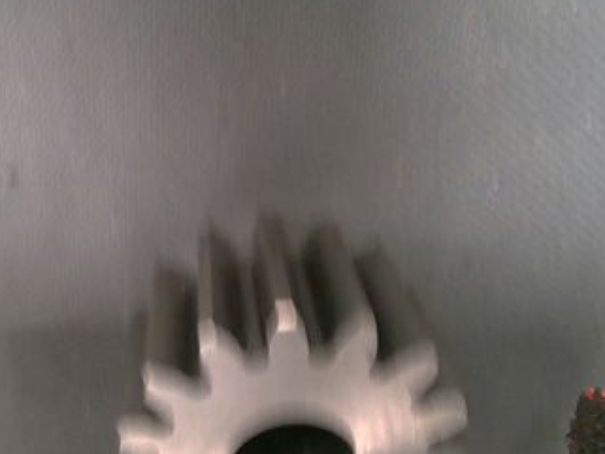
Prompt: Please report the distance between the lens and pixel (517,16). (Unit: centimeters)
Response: approx. 9.0 cm

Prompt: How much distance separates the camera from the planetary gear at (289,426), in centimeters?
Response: approx. 8.9 cm

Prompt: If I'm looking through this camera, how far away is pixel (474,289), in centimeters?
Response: approx. 10.7 cm

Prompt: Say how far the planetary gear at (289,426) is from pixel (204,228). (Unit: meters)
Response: approx. 0.027 m

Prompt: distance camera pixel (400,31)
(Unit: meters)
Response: approx. 0.088 m

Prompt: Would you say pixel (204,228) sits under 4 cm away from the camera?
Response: nope

